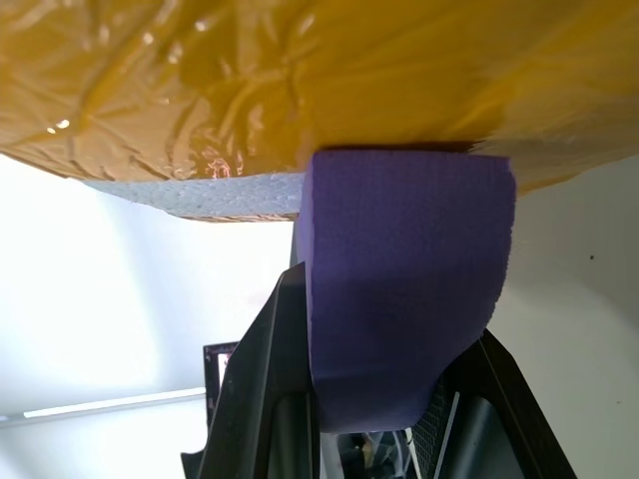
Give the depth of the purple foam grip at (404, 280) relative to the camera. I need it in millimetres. 57 mm
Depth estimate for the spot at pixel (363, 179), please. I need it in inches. 2.1 in
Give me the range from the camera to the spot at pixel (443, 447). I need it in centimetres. 6.7 cm
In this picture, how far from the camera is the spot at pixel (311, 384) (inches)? 2.4 in
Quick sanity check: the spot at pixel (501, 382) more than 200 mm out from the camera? no
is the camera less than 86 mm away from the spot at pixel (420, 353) yes
